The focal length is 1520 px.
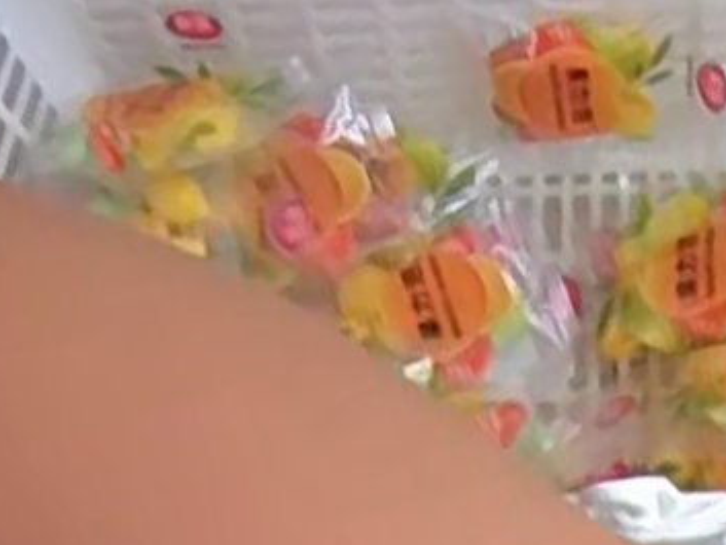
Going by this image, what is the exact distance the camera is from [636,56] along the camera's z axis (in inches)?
24.69

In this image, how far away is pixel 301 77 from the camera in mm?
684

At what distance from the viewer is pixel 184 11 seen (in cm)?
67.4

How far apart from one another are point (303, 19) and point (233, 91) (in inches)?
1.92

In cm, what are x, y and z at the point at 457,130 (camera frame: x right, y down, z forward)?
(4.4, -6.6, 71.1)

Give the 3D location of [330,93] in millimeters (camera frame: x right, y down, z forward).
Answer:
(-13, -79, 687)

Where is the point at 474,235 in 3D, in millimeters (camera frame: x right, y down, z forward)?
(48, -16, 652)

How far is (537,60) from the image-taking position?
2.078 ft

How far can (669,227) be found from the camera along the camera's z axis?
25.08 inches

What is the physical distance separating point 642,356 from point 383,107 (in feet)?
0.57

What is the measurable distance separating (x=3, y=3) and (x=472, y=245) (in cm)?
22.0

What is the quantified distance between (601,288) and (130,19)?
0.23 metres

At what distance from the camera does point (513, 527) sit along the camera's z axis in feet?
0.65

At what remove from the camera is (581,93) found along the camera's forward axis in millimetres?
641

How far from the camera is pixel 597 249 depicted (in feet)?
2.14

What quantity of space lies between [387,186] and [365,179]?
0.01 metres

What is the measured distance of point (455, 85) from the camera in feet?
2.26
